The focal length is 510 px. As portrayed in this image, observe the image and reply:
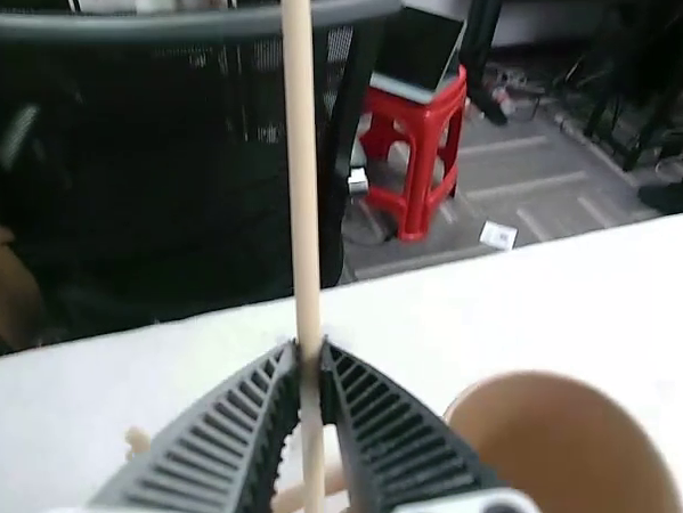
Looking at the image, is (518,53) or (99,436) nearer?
(99,436)

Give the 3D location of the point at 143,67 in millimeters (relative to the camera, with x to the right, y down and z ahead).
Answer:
(-184, -175, 475)

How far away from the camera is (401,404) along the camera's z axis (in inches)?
4.04

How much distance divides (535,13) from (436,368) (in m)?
2.240

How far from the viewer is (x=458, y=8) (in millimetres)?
2097

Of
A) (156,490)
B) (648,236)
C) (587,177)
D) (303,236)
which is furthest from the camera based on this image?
(587,177)

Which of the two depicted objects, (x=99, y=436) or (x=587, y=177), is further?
(x=587, y=177)

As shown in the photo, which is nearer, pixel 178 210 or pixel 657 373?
pixel 657 373

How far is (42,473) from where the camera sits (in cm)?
33.7

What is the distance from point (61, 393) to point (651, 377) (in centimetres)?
45.1

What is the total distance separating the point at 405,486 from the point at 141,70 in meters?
0.487

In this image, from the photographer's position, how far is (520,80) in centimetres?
231.7

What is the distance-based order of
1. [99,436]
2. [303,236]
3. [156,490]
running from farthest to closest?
[99,436] → [303,236] → [156,490]

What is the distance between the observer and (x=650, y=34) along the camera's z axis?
173.8cm

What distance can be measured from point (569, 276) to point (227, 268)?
0.441 meters

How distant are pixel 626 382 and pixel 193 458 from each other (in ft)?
1.336

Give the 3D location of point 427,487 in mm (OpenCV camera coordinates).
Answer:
(14, 37, 84)

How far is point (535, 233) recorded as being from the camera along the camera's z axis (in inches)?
64.20

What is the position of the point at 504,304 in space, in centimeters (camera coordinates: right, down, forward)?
(14.3, 4.3, 45.5)

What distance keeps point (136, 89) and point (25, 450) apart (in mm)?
327

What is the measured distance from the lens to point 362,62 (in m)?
0.529

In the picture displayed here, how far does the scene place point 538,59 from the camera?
95.61 inches

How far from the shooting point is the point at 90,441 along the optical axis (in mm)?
354
